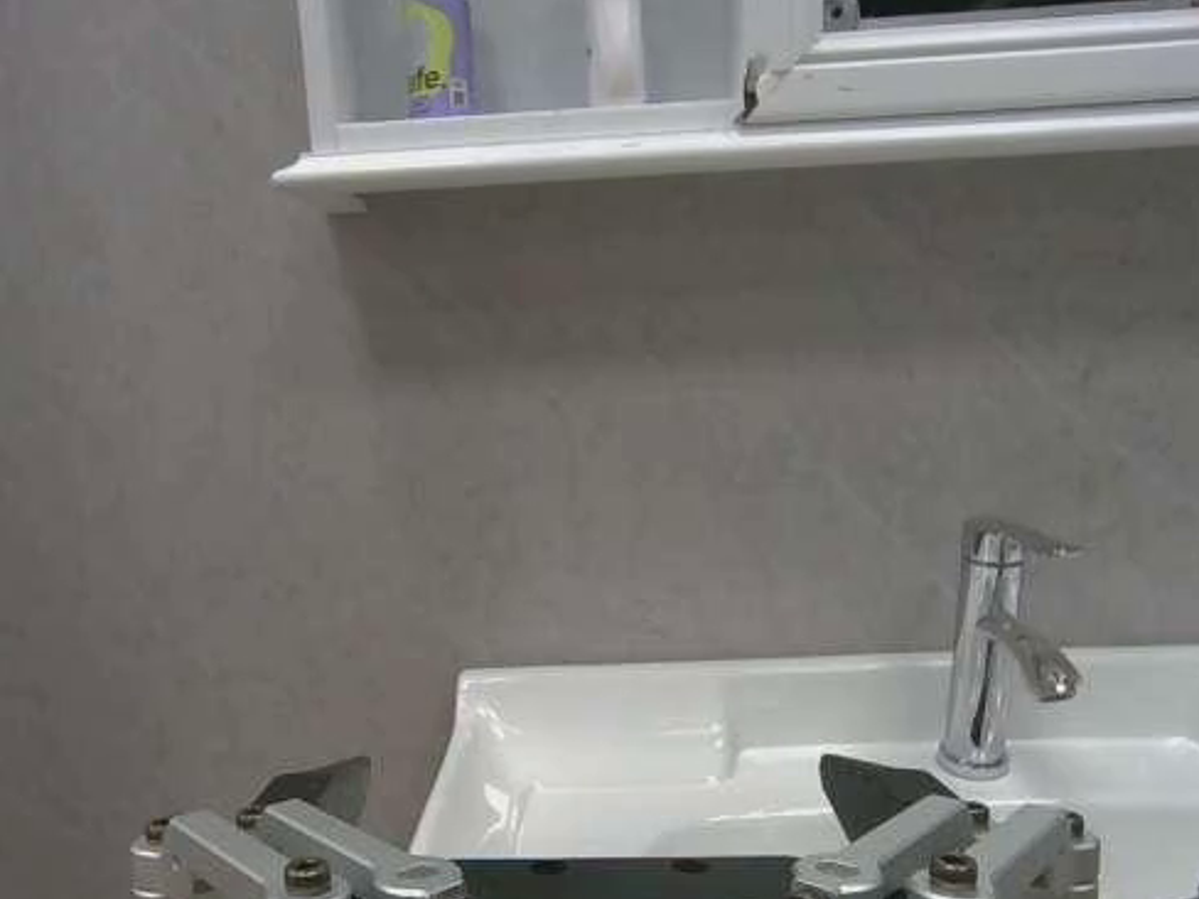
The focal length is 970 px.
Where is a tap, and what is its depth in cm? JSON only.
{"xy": [998, 546], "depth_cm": 65.3}
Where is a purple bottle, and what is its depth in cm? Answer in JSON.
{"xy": [436, 6], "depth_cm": 61.2}
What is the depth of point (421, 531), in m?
0.765
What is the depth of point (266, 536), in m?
0.772
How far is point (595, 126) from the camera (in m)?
0.604
